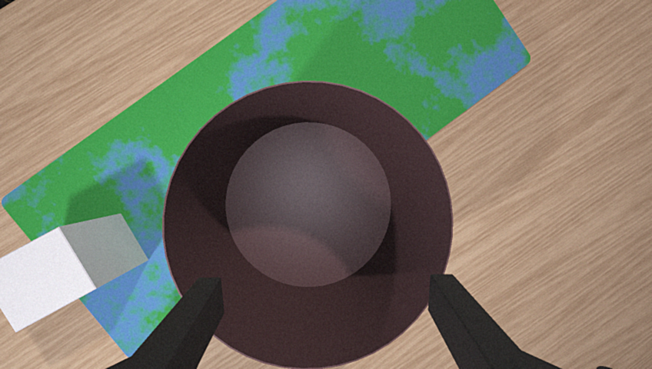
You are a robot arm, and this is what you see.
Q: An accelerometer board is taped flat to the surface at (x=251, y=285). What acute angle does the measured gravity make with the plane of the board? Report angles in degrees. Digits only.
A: 1
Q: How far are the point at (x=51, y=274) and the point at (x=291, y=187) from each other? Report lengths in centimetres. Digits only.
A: 22
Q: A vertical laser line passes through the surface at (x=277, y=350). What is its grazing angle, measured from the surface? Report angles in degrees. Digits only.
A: 0
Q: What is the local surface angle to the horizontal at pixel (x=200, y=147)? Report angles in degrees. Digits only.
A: 90
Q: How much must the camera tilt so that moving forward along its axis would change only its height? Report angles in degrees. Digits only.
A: 4
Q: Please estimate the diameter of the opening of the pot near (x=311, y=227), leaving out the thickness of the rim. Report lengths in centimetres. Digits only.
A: 19
